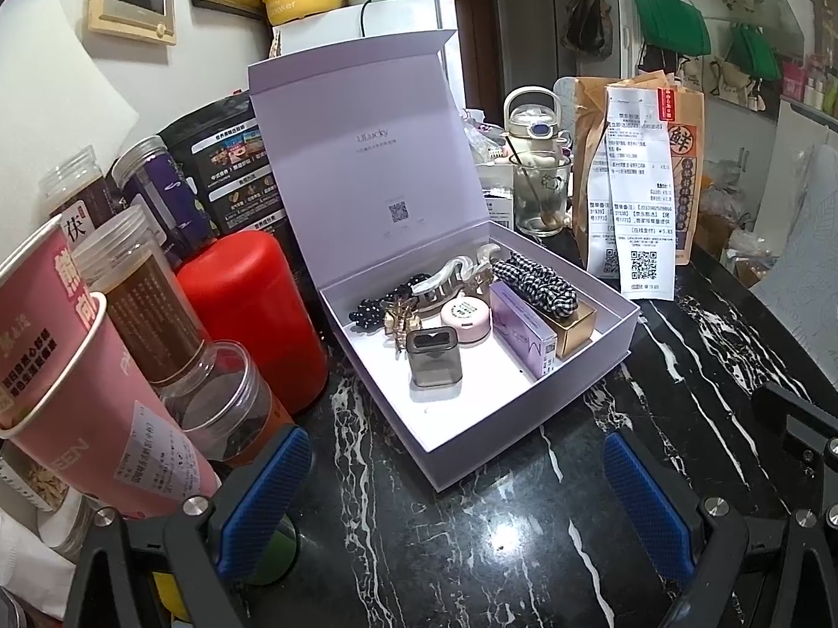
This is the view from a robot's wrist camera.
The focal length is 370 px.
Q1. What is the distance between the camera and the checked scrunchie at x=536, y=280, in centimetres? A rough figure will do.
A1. 32 centimetres

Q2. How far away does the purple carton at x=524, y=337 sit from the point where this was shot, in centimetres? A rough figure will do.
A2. 31 centimetres

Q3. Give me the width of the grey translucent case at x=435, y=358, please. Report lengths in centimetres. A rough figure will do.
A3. 4 centimetres

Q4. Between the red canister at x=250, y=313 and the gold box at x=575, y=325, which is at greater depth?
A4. the gold box

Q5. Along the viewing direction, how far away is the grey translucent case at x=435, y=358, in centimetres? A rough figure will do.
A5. 31 centimetres

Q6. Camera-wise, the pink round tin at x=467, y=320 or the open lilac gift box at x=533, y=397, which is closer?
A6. the open lilac gift box

